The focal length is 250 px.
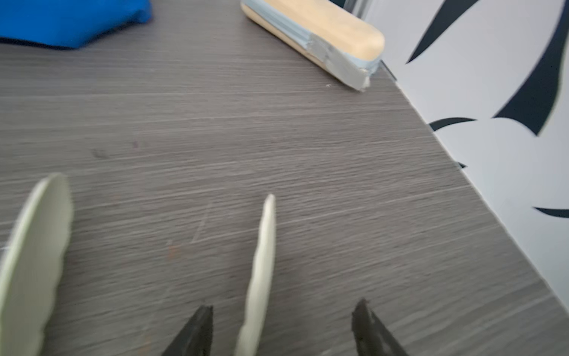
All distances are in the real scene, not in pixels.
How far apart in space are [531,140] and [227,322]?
0.31 m

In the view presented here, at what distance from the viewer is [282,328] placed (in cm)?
13.6

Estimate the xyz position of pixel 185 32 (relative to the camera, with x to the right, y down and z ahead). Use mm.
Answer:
(-107, -147, 270)

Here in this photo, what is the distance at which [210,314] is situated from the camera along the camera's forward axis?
9.2cm

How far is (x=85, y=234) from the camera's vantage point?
0.14 meters

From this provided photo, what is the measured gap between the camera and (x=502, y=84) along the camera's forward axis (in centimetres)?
26.0

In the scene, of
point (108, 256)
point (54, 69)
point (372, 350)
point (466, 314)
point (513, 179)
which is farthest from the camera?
point (513, 179)

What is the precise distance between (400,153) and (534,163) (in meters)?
0.13

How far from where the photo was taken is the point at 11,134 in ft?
0.54

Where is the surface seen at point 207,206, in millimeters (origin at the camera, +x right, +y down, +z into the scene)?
(-50, 17, 165)

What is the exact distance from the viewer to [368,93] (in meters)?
0.28

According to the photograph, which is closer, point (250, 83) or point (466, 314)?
point (466, 314)

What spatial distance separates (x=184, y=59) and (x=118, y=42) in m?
0.06

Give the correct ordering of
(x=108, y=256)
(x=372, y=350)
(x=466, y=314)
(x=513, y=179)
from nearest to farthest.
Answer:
(x=372, y=350) < (x=108, y=256) < (x=466, y=314) < (x=513, y=179)

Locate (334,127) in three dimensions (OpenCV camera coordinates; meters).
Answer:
(0.047, -0.045, 0.237)

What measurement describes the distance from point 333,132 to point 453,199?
0.382 feet

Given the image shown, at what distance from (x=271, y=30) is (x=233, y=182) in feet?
0.66

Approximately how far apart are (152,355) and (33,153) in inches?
5.51

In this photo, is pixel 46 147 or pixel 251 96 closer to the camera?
pixel 46 147

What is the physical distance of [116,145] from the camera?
17.6cm

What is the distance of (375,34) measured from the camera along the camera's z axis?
0.872 feet

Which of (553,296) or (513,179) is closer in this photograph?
(553,296)

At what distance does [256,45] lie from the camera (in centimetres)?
28.6
